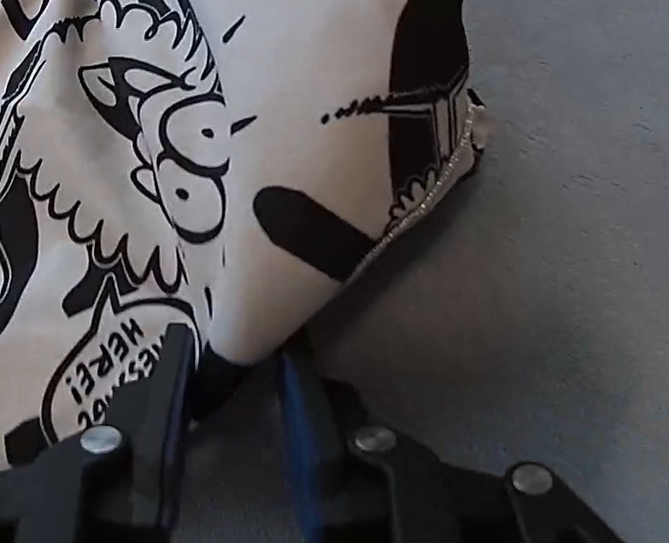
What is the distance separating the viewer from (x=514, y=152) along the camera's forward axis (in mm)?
155

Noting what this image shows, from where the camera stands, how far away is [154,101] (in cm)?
13.4

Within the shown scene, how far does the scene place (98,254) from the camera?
0.13 m

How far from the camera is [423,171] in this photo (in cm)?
10.1

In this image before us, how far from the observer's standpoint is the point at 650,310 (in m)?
0.14

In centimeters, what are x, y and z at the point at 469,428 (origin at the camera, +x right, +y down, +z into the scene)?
(3.6, 4.1, 13.0)

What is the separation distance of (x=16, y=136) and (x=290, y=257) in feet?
0.38

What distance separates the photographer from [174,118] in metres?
0.13

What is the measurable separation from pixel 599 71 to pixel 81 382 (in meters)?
0.19

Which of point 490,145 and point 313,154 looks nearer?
point 313,154

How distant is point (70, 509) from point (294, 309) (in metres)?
0.05

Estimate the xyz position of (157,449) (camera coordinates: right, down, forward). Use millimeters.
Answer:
(-27, 29, 77)

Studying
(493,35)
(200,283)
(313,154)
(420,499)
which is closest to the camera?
(420,499)

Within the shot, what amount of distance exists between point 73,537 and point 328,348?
0.09 meters

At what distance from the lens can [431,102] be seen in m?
0.10

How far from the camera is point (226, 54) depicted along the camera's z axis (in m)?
0.10

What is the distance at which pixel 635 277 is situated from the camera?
0.14 meters

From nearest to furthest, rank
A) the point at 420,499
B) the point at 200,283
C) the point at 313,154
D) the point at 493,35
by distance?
1. the point at 420,499
2. the point at 313,154
3. the point at 200,283
4. the point at 493,35

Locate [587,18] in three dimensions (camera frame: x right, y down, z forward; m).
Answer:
(0.104, -0.092, 0.170)

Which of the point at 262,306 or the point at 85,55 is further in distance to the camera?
the point at 85,55

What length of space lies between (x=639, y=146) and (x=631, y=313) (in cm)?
5.7

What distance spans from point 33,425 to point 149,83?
10.3cm

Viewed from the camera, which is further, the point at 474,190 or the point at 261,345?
the point at 474,190
